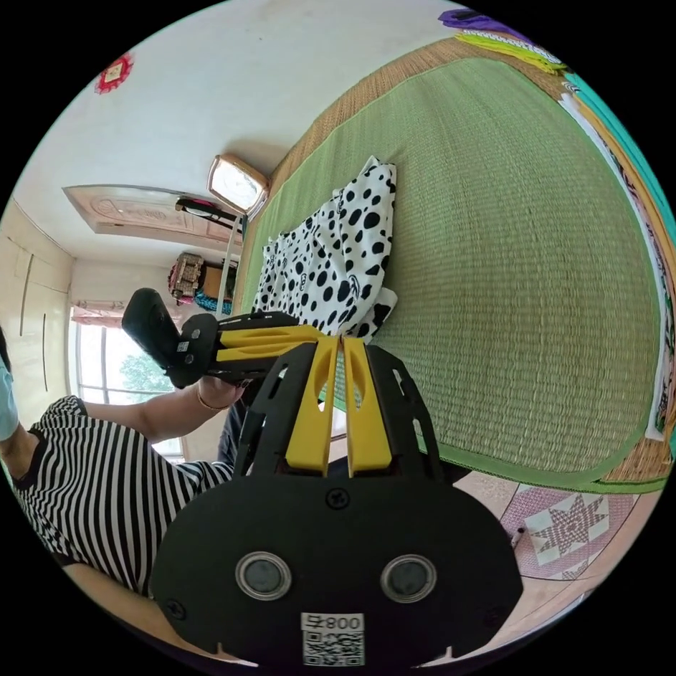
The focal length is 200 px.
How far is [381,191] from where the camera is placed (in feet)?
0.862

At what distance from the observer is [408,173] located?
24.3 centimetres

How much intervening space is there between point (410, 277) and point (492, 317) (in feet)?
0.358

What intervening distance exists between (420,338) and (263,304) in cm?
54.6

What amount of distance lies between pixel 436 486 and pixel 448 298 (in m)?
0.193

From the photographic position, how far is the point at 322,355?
4.07 inches

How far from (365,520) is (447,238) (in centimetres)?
25.6

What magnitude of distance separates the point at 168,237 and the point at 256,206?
4.806 ft

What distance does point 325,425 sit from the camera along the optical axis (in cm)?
6.9

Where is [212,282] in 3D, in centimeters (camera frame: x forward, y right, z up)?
(222.2, -159.0, 71.8)

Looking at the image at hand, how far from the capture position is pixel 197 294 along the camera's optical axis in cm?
214.0

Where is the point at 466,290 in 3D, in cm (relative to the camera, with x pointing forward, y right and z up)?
(17.9, 13.1, 4.9)

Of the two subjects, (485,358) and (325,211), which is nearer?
(485,358)

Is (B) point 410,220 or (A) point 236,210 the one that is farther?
(A) point 236,210

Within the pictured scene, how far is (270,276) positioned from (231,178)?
0.828m

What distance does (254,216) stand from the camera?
105.1cm

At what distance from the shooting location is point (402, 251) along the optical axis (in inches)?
9.66

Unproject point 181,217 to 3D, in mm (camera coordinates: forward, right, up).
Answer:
(1278, -1390, 1079)

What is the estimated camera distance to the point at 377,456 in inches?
2.36

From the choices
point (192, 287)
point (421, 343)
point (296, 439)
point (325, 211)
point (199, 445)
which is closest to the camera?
point (296, 439)

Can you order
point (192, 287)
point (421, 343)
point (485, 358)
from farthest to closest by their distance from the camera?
point (192, 287), point (421, 343), point (485, 358)

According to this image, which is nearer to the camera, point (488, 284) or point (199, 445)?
point (488, 284)

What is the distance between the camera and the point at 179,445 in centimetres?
265.7
